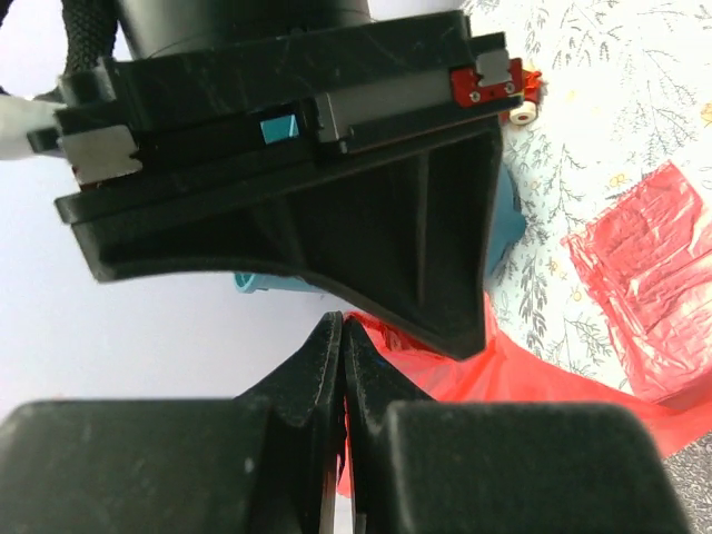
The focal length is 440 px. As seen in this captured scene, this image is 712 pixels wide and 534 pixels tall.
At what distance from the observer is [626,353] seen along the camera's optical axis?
35.0 centimetres

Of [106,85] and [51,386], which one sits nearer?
[106,85]

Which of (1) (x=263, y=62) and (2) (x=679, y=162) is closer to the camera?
(1) (x=263, y=62)

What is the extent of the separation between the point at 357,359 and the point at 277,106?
5.6cm

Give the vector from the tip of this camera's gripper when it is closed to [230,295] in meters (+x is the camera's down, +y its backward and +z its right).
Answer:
(0.015, -0.447, -0.158)

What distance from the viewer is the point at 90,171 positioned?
0.071 meters

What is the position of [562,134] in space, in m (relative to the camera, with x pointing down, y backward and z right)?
(-0.141, -0.445, 0.221)

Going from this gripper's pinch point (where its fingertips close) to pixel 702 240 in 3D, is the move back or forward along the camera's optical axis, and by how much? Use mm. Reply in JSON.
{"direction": "forward", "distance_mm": 163}

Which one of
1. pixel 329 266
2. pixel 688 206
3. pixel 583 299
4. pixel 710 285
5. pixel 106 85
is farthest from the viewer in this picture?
pixel 583 299

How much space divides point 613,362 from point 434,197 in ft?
1.062

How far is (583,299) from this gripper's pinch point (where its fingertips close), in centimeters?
32.6

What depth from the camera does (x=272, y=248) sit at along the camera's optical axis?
3.88 inches

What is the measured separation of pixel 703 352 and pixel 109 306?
0.594m

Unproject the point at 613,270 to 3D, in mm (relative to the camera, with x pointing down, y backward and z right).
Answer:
(0, -372, 229)

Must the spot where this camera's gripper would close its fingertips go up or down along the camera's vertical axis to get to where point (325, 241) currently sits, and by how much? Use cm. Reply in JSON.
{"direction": "up", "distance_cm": 2.5}

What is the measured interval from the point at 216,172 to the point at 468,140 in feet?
0.219

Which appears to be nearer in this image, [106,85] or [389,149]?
[106,85]

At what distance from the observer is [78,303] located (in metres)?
0.526

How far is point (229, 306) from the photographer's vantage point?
593mm

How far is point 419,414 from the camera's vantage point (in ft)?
0.108

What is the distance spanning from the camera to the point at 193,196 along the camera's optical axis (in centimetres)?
8.2

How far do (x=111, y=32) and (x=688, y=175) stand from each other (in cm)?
38.9

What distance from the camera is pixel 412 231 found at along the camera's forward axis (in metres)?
0.119

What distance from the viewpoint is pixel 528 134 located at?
0.489m

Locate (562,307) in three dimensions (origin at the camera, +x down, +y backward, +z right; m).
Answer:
(0.035, -0.413, 0.205)

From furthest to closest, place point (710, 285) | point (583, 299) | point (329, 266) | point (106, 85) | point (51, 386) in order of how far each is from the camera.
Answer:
point (51, 386) > point (583, 299) > point (710, 285) > point (329, 266) > point (106, 85)

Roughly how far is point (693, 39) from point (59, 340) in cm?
69.1
